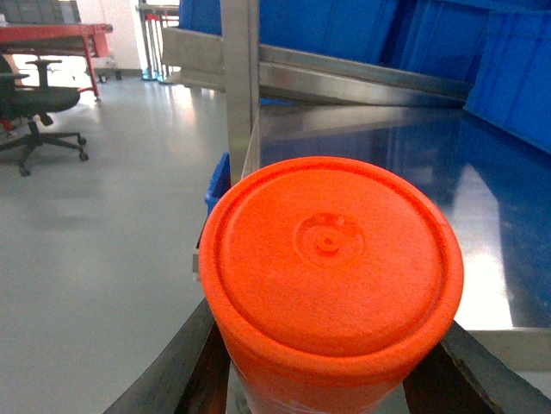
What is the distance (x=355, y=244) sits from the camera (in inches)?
2.58

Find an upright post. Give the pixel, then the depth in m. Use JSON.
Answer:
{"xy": [242, 78], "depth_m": 0.655}

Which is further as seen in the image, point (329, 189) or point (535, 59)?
point (535, 59)

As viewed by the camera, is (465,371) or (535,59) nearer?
(465,371)

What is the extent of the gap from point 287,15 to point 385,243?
789 millimetres

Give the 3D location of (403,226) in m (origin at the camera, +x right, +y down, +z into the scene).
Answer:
(0.024, 0.002, 0.067)

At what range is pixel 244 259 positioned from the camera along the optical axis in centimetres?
6.5

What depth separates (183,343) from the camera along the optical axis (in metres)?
0.07

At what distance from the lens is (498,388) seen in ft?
0.20

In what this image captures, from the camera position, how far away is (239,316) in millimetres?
60

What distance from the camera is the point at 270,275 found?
6.4 cm

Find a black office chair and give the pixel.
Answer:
[39,103]

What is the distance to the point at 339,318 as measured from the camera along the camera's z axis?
6.1cm

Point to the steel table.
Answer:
[448, 165]

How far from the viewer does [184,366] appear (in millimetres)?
64

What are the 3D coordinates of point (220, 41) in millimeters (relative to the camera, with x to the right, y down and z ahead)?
(-112, -327, 652)

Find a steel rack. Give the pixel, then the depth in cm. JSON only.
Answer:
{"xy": [344, 72], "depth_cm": 69.0}

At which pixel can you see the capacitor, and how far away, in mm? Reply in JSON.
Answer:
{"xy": [331, 260], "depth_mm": 65}

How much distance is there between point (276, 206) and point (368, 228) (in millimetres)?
18

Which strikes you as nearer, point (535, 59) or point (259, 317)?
point (259, 317)

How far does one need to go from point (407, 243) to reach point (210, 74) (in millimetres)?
696

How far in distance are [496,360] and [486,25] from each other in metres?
0.83

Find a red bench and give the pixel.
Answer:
(52, 35)
